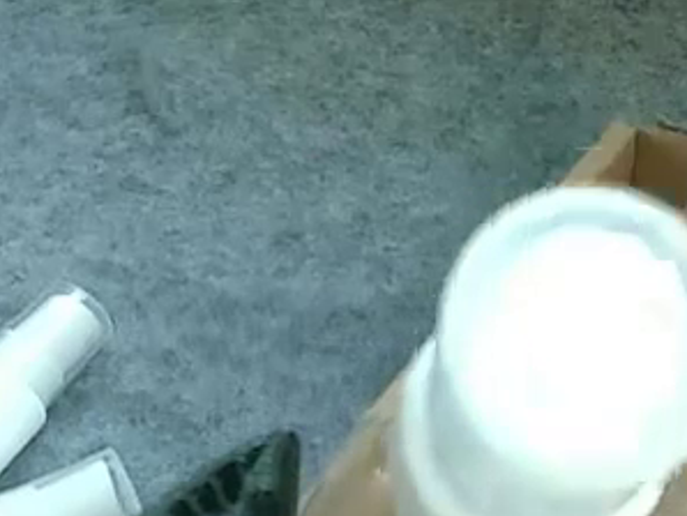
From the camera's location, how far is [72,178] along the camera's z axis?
0.272 metres

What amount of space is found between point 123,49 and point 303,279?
0.102m

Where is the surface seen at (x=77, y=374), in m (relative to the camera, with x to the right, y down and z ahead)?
(-0.059, 0.026, 0.233)

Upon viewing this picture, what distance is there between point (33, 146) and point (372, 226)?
9.4cm

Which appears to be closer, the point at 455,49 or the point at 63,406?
the point at 63,406

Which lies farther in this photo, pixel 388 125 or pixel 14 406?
pixel 388 125

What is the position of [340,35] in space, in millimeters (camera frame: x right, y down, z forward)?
(-1, -66, 308)

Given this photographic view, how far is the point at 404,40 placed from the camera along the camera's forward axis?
30.6cm

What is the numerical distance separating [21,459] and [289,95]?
4.88 inches

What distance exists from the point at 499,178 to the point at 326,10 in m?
0.085

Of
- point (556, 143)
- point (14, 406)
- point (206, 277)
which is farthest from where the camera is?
point (556, 143)

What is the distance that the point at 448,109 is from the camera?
11.31 inches

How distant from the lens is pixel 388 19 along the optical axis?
0.313 metres

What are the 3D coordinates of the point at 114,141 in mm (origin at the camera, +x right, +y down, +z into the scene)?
(-61, -31, 281)

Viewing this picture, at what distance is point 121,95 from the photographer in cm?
29.3

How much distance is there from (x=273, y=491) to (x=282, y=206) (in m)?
0.159

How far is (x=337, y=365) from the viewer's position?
0.765 feet

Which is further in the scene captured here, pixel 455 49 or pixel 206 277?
pixel 455 49

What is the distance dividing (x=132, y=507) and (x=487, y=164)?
0.128m

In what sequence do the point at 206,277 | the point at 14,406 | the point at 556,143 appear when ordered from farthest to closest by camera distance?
the point at 556,143, the point at 206,277, the point at 14,406

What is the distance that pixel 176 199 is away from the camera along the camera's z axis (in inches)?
10.52

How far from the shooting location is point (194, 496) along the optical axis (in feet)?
0.356

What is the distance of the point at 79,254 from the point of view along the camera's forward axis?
0.256 m
